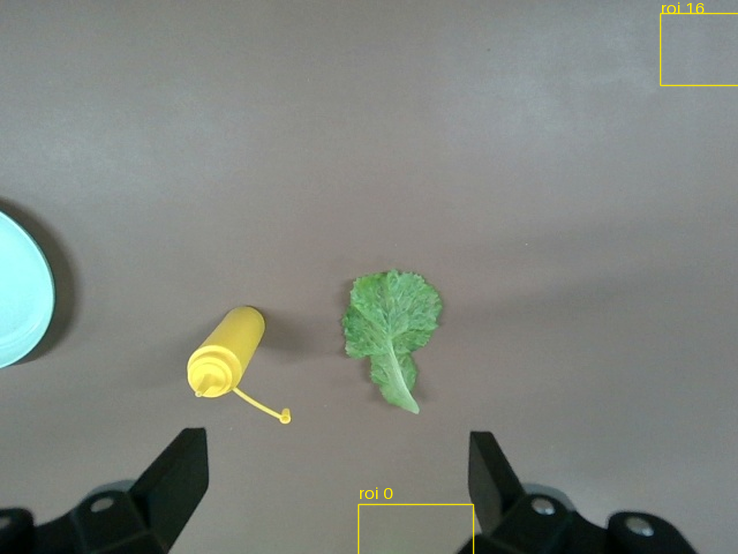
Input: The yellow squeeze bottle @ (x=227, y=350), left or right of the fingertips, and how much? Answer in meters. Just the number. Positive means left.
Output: +0.115
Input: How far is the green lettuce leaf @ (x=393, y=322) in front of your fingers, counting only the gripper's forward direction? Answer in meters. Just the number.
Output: 0.355
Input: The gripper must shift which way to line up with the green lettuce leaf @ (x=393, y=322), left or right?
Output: right
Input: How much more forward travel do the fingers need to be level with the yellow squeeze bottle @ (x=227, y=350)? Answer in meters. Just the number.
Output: 0.230
